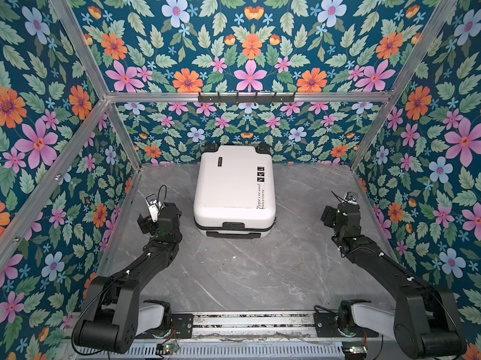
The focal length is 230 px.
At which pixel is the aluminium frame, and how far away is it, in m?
(21, 215), 0.574 m
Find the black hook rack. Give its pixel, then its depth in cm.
(218, 98), 93.3 cm
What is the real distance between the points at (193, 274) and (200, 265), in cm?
4.3
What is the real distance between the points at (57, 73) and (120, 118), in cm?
32.2
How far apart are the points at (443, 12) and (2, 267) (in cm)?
140.3
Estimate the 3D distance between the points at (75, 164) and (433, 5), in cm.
130.5
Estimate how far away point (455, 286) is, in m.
0.71
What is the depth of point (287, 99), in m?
0.94
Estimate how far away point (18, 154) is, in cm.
59.4
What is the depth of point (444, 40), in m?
0.74
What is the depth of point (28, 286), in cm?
62.2
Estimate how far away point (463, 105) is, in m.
0.67
